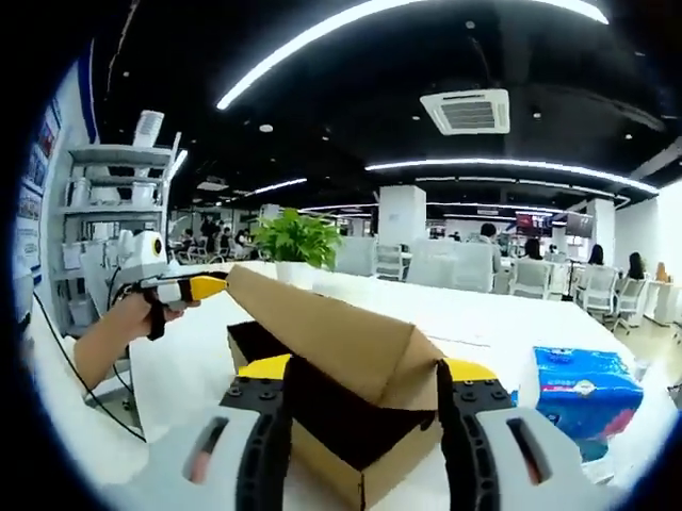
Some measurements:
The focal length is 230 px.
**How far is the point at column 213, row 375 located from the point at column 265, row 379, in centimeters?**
31.4 centimeters

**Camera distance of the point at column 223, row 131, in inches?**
106.9 inches

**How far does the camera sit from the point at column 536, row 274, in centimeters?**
201.3 centimeters

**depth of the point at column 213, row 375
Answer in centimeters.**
27.6 centimeters

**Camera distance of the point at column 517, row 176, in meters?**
3.752 meters

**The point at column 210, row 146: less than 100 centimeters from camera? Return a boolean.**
False

